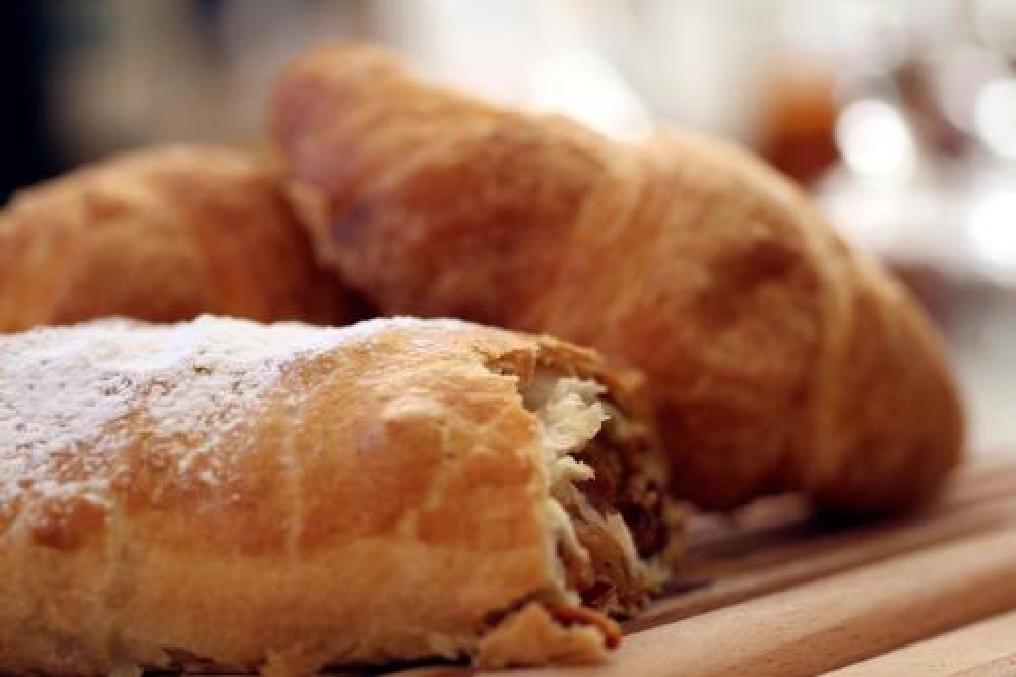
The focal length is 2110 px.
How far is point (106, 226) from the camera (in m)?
0.369
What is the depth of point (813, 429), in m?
0.358
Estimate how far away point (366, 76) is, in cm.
38.1
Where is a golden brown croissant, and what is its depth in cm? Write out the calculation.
Position in the image: (630, 279)
Endpoints: (277, 96), (960, 444)
Apparent size = √((960 − 277)² + (444 − 96)²) = 767 px
Real size ≈ 13.0 cm
Distance = focal length × real size ÷ apparent size = 2110 × 13.0 ÷ 767 = 35.8 cm
